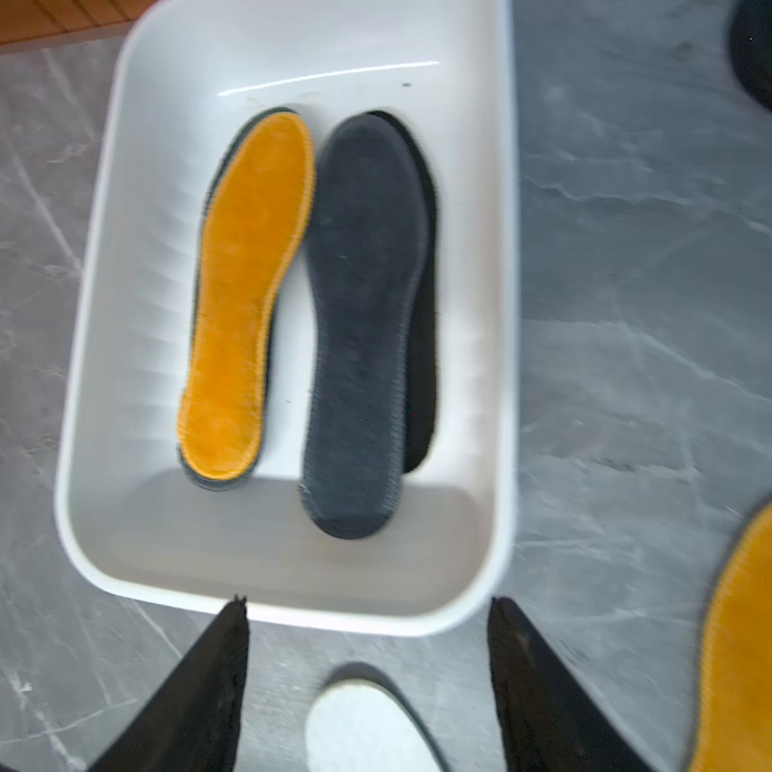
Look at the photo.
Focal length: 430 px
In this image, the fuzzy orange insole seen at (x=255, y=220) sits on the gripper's left.
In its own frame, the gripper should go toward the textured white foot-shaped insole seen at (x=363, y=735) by 0.5 centimeters to the left and 20.2 centimeters down.
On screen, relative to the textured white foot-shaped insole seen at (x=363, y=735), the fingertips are higher.
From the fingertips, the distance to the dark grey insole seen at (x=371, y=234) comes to 23.5 centimeters.
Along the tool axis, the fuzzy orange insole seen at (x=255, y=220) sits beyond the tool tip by 24.2 centimeters.
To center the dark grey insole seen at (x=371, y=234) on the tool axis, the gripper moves 0.1 centimeters to the left and 4.0 centimeters up.
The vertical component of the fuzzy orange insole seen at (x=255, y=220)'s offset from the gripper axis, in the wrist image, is 4.6 centimeters up.
